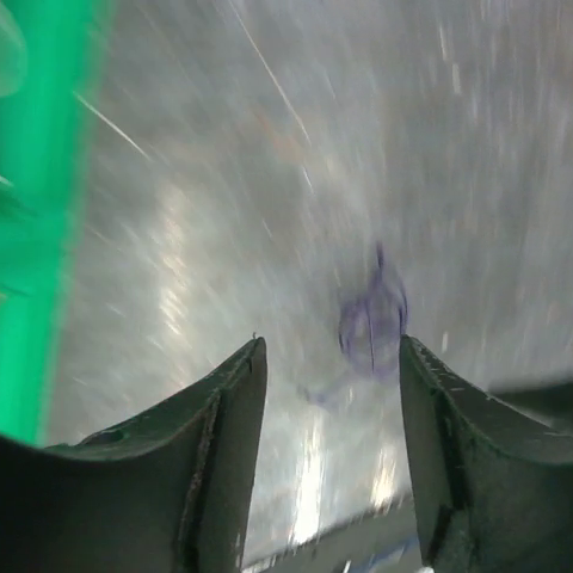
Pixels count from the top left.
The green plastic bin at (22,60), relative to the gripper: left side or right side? Left
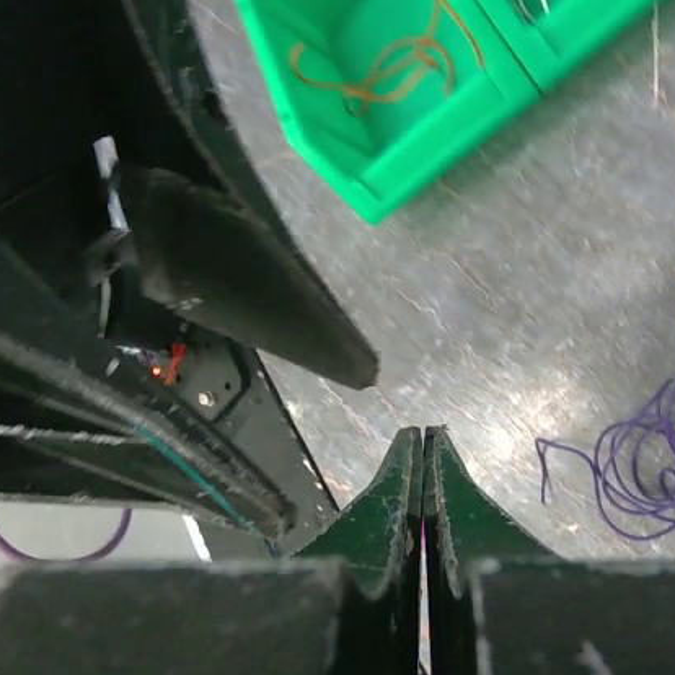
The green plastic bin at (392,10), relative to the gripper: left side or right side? Left
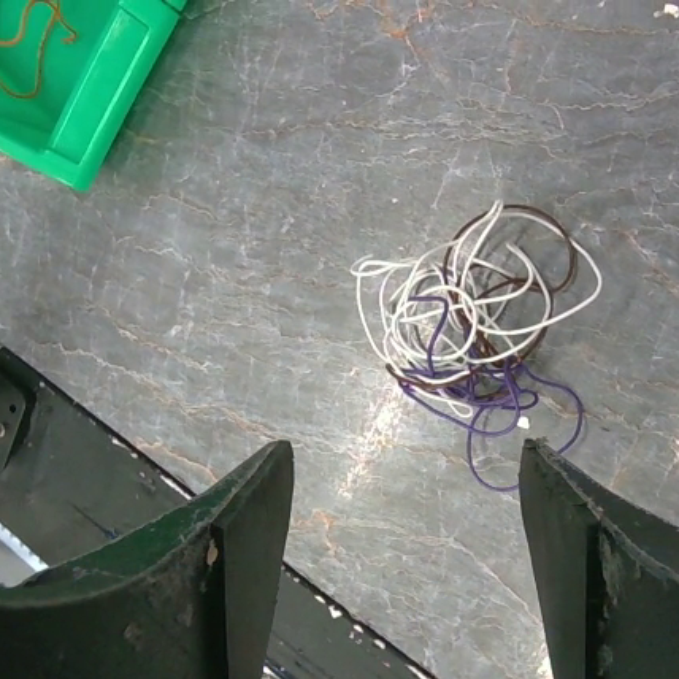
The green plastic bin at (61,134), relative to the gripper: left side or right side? Left
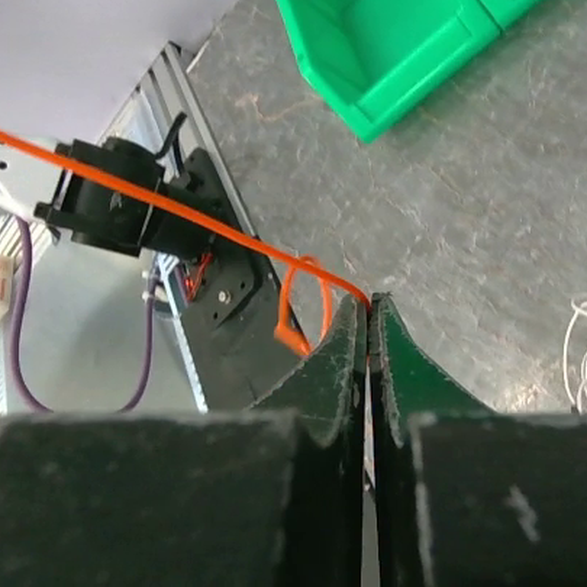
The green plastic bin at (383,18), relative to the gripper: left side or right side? Right
